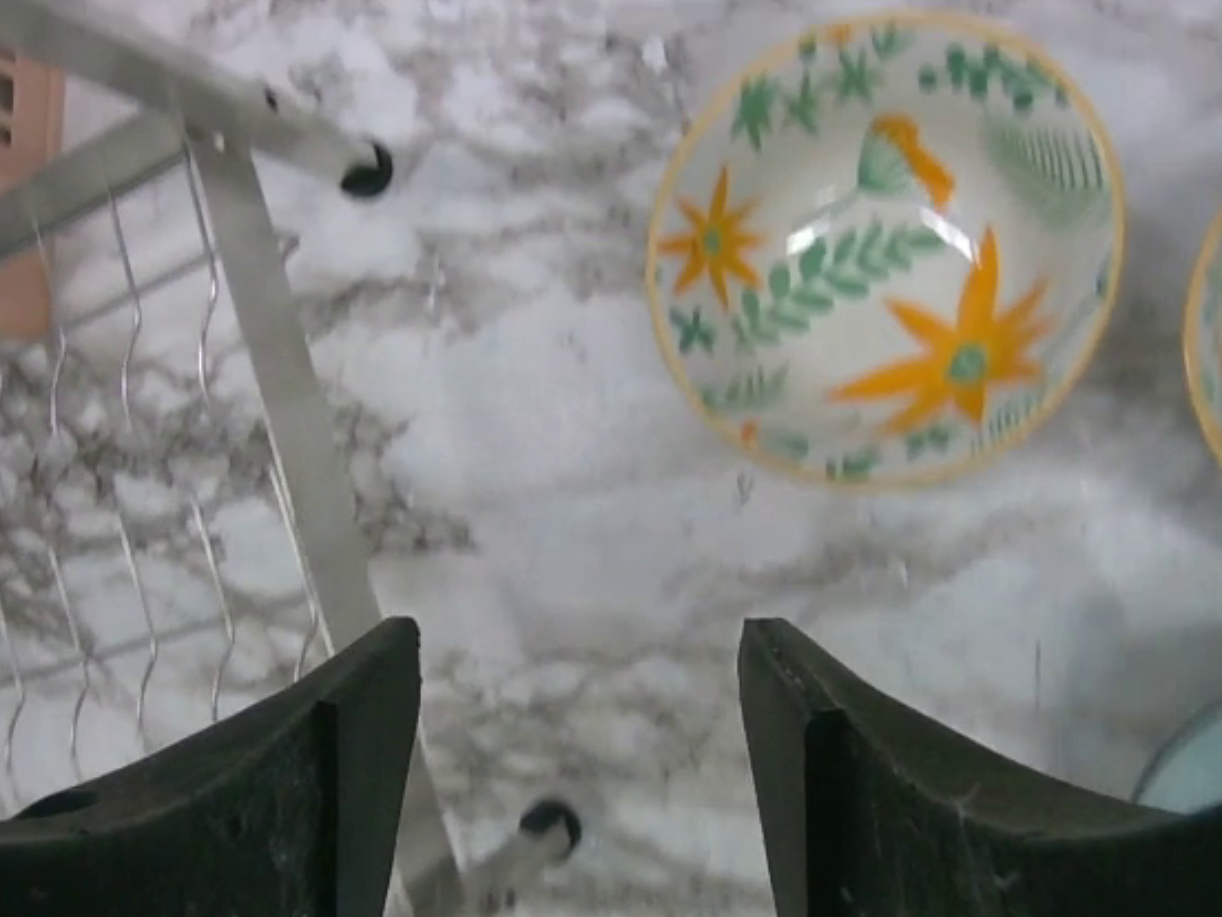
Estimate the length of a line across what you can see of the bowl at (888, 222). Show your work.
Physical span: about 12.0 cm
Edges: (649, 249), (1123, 249)
Span in the image = 1123 - 649 = 474 px
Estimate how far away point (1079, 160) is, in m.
0.218
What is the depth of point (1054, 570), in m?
0.270
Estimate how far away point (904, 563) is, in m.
0.284
